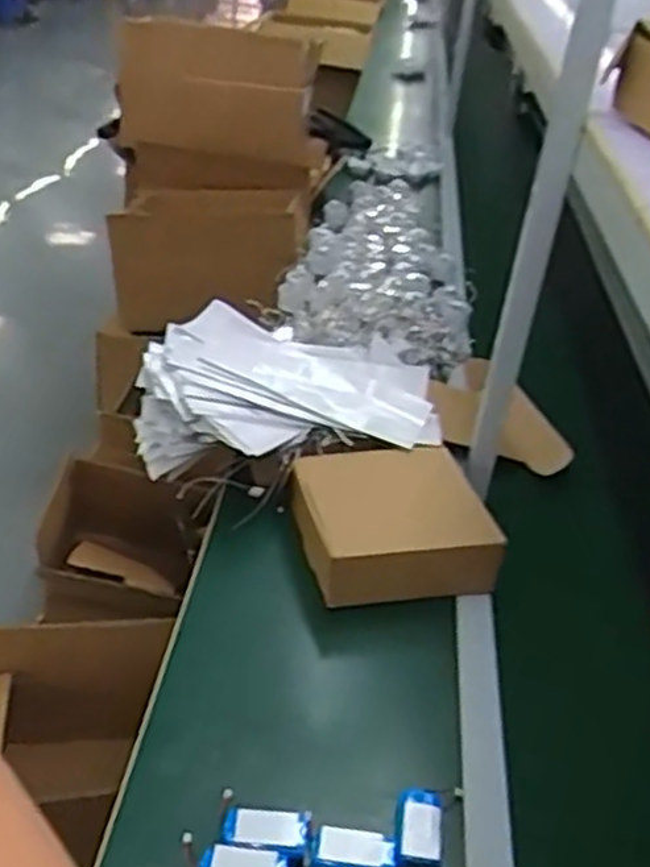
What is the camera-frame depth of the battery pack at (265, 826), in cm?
75.2
